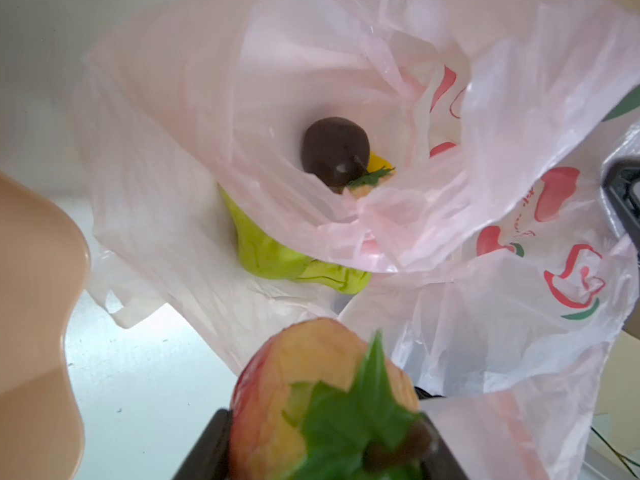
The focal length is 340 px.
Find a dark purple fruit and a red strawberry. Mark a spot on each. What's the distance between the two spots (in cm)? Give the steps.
Dark purple fruit: at (333, 149), depth: about 28.8 cm
Red strawberry: at (300, 410), depth: about 6.8 cm
Gap across the image: about 10.3 cm
Depth gap = 28.8 - 6.8 = 22.0 cm
Distance = sqrt(gap across the image^2 + depth gap^2) = sqrt(10.3^2 + 22.0^2) = 24.3 cm
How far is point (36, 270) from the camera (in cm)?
14.3
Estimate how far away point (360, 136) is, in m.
0.300
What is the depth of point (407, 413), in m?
0.069
